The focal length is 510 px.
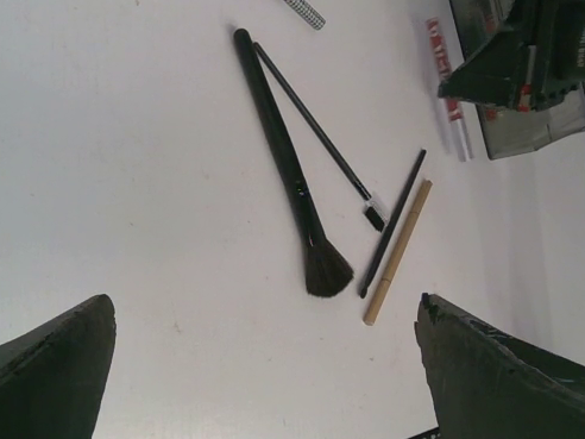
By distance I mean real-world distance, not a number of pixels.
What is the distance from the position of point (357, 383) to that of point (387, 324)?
0.058 metres

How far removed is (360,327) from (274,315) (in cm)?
8.6

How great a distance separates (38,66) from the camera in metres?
0.257

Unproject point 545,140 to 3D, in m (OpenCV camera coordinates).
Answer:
(0.288, -0.089, 0.600)

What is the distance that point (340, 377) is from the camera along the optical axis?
0.369 m

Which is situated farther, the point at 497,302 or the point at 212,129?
the point at 497,302

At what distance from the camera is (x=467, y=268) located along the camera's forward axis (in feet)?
1.650

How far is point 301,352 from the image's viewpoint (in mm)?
347

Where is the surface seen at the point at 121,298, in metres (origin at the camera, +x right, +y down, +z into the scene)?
(-0.092, 0.042, 0.268)

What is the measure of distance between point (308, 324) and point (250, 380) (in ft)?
0.201

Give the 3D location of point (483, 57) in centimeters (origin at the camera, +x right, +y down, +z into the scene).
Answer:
(15.6, -13.2, 43.2)

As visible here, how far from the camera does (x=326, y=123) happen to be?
39.5cm

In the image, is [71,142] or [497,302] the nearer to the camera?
[71,142]

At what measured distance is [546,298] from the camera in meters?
0.612

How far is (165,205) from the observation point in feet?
0.962

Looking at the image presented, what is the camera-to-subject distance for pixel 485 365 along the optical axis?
0.333ft

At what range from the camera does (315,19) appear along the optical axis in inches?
15.70

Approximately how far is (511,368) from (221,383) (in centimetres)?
23.7

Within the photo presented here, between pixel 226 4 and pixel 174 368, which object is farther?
pixel 226 4

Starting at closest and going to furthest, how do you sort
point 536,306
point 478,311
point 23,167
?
point 23,167 → point 478,311 → point 536,306

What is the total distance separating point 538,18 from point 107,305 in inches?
14.68

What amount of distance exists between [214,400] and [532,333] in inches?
16.61

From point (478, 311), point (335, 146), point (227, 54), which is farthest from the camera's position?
point (478, 311)
